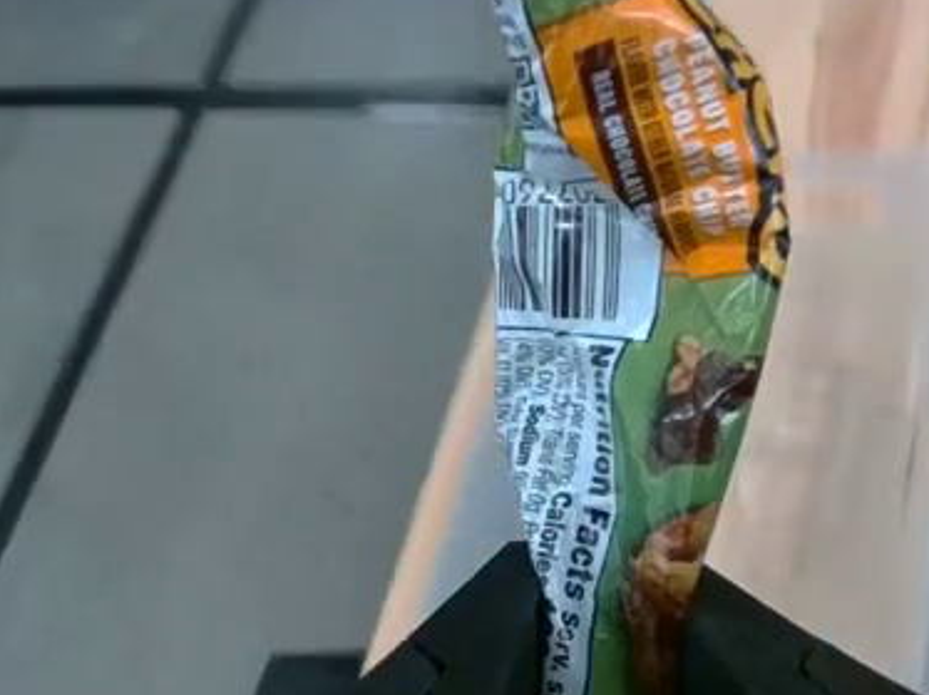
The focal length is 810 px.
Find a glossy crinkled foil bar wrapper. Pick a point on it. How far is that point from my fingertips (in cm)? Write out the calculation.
Where the fingertips would meet: pixel (595, 579), depth ≈ 11.0 cm
Glossy crinkled foil bar wrapper: pixel (627, 358), depth ≈ 8.5 cm
Forward = object depth − fingertip depth = 8.5 − 11.0 = -2.5 cm
Right of the fingertips ≈ 0.1 cm
Down from the fingertips ≈ -2.8 cm
Total distance = √(forward² + right² + down²) = √((-2.5)² + 0.1² + (-2.8)²) = 3.8 cm
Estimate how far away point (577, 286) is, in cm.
8.6
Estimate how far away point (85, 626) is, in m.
1.530
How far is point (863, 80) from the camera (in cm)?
32.4
